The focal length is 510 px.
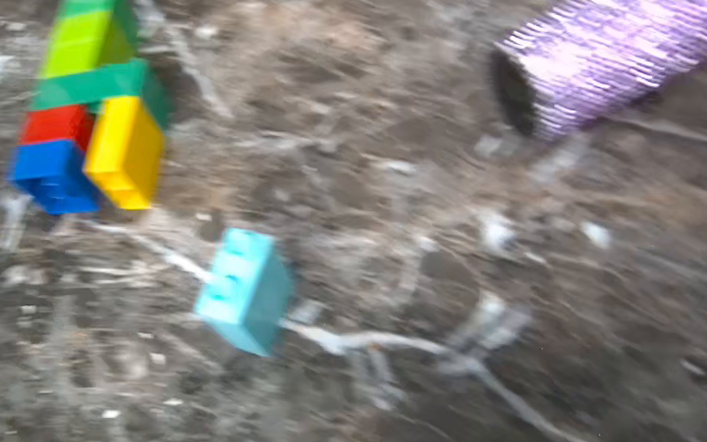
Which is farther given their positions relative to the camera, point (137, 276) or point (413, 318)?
point (137, 276)

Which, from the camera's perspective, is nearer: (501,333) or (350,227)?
(501,333)

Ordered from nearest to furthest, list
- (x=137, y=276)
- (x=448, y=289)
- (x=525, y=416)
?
(x=525, y=416), (x=448, y=289), (x=137, y=276)

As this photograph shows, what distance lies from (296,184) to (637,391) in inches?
5.47

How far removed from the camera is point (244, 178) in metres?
0.239

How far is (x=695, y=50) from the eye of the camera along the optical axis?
20.6 centimetres

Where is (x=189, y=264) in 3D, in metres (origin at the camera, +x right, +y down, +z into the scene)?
(-0.074, 0.018, 0.222)

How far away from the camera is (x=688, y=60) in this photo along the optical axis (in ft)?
0.684

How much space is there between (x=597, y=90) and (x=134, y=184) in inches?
7.13

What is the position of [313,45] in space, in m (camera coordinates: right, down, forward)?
(-0.023, -0.079, 0.269)

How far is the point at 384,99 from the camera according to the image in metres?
0.246

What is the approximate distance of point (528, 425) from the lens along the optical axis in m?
0.177

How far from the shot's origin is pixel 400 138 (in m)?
0.235

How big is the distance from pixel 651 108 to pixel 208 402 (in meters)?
0.193

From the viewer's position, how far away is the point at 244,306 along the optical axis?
0.168 metres

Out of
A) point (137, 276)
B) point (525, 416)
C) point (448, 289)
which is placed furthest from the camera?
point (137, 276)

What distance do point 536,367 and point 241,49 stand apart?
198 mm

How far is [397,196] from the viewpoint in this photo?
0.223m

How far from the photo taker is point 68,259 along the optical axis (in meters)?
0.233

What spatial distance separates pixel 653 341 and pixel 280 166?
148 mm

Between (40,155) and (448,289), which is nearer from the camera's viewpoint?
(448,289)

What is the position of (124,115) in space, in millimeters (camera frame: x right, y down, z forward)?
(-105, -46, 226)

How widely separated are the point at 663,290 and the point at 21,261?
0.271 m
